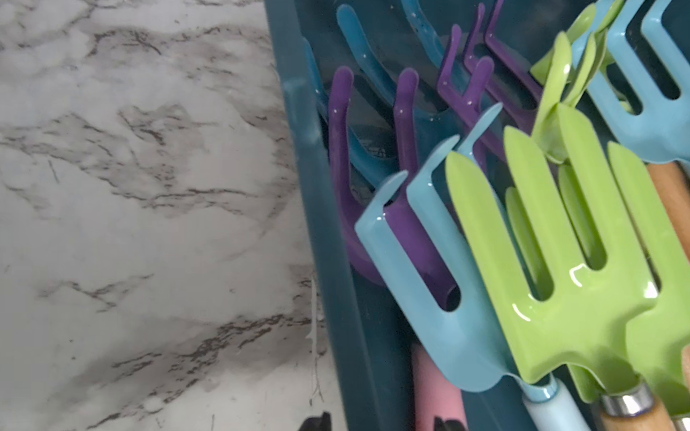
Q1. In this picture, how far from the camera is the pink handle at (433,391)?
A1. About 12.8cm

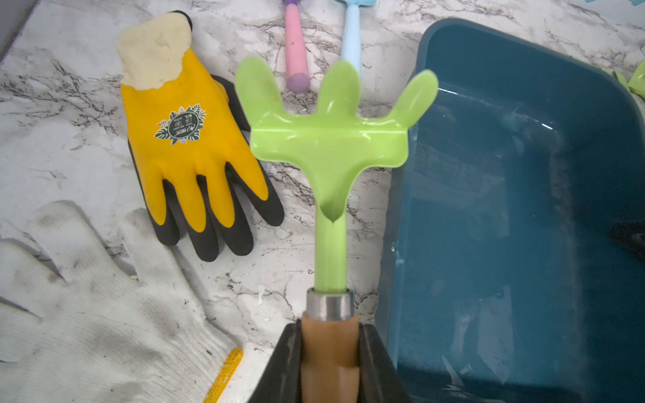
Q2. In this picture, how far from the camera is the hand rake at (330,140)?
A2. About 9.3cm

